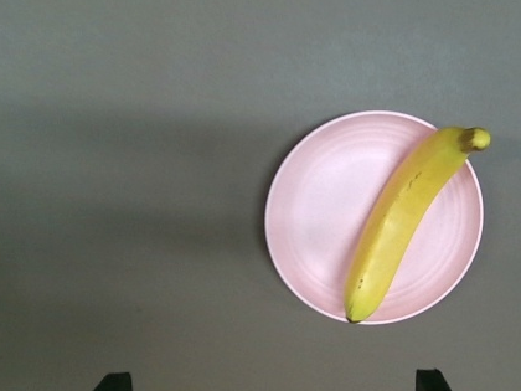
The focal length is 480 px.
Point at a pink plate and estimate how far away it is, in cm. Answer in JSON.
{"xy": [330, 179], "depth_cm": 43.5}
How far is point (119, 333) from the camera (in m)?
0.467
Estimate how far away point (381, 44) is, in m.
0.423
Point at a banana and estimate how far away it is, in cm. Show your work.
Position in the image: (418, 179)
Opposite edges: (343, 301), (462, 127)
Size in pixels = √((462 − 343)² + (301 − 127)²) = 211 px
Actual size ≈ 17.5 cm
Distance = focal length × actual size ÷ size in pixels = 480 × 17.5 ÷ 211 = 39.8 cm
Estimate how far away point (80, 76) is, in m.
0.419
